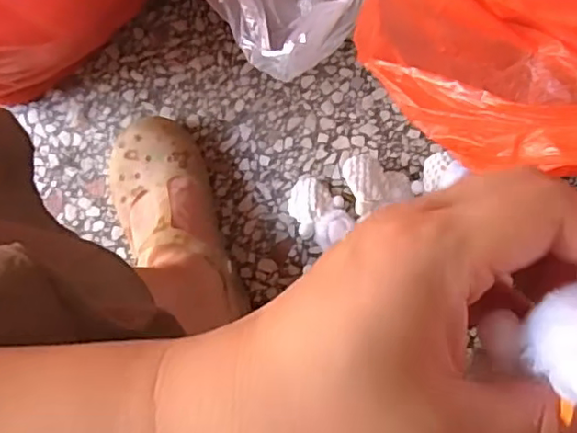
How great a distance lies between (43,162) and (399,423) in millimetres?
608

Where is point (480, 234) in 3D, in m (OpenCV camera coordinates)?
(0.046, 0.004, 0.130)

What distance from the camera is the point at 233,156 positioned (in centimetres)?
61.6

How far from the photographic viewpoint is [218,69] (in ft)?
2.020

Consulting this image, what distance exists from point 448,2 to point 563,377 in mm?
160

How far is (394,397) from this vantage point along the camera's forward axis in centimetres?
12.9

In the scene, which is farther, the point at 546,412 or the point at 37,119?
the point at 37,119

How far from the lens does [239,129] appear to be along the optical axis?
0.615m

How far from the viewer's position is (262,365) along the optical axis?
14.0 cm

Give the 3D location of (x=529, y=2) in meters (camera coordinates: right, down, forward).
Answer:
(0.090, -0.080, 0.191)

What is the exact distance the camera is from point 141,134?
0.592 meters

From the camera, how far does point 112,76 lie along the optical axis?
0.641 m

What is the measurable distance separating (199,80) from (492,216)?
0.530m

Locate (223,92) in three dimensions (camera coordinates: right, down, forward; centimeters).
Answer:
(-6.3, -13.4, 61.7)

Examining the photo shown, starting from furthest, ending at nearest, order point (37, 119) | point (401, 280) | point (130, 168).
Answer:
1. point (37, 119)
2. point (130, 168)
3. point (401, 280)

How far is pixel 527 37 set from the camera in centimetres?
22.1

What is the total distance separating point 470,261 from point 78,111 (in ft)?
1.963

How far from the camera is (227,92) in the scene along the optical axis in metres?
0.616

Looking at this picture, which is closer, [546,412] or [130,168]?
[546,412]

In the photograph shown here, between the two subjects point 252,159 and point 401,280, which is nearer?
point 401,280

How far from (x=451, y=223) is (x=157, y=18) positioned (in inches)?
22.16

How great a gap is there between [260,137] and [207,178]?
68mm

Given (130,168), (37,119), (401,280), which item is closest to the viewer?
(401,280)
